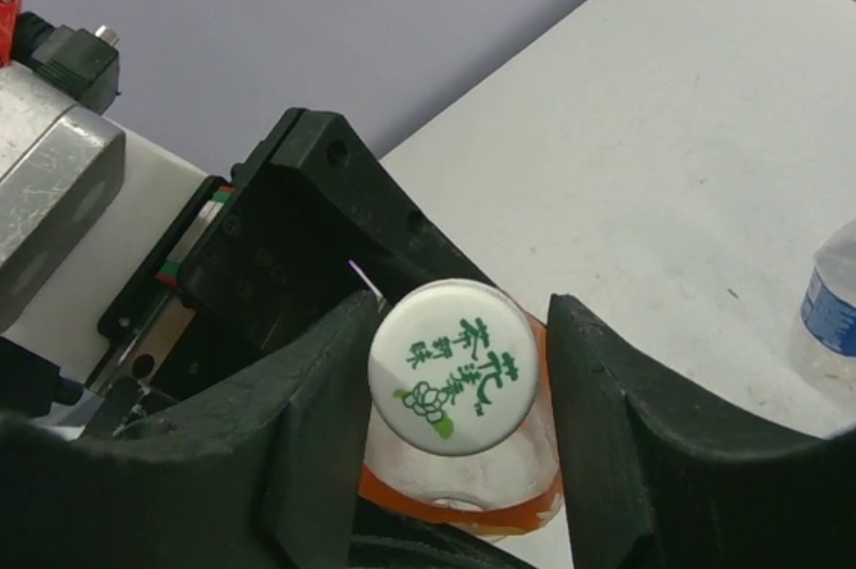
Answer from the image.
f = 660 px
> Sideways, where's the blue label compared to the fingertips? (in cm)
right 25.8 cm
